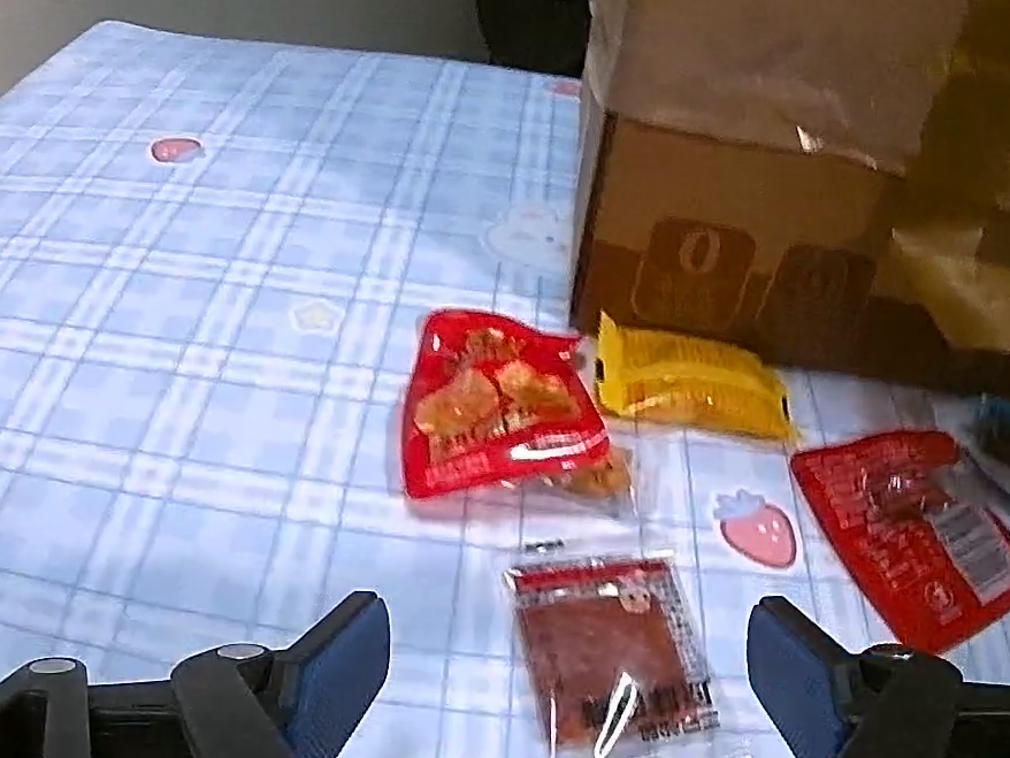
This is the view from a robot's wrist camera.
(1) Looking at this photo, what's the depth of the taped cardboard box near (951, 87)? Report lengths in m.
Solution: Looks like 0.224 meters.
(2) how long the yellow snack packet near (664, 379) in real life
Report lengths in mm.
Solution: close to 67 millimeters
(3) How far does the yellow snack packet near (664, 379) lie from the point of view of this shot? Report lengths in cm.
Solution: It's about 27.8 centimeters away.
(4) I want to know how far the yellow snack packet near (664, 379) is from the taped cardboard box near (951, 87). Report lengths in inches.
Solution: 5.2 inches
